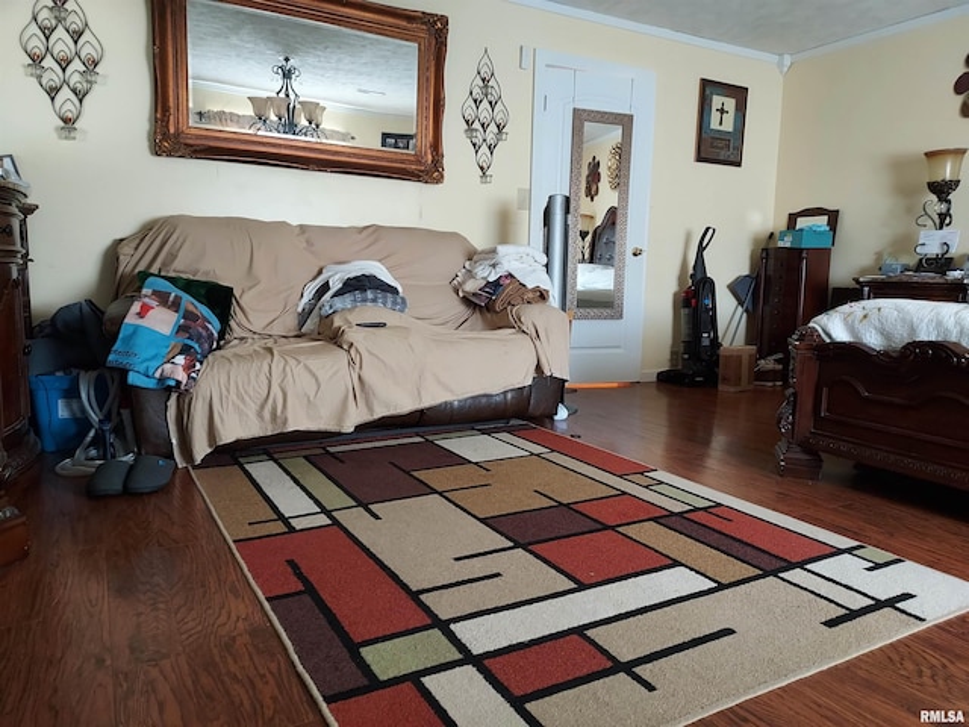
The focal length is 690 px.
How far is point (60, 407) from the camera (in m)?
2.754
